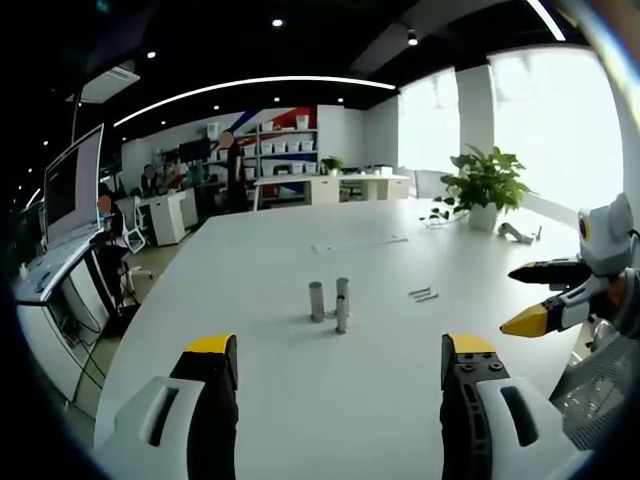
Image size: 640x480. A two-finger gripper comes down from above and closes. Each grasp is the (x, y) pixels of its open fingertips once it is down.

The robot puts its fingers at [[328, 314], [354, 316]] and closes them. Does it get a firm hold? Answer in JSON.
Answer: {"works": true}

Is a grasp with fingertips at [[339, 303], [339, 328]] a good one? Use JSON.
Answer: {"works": true}

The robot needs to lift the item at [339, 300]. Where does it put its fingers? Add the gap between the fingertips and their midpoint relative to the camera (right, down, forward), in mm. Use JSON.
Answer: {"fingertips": [[329, 316], [353, 316]], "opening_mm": 36, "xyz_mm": [10, 104, 296]}

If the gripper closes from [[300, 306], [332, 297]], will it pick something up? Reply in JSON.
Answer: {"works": true}

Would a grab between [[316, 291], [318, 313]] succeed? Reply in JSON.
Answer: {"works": true}

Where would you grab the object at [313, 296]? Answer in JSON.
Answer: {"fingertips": [[303, 302], [330, 301]]}

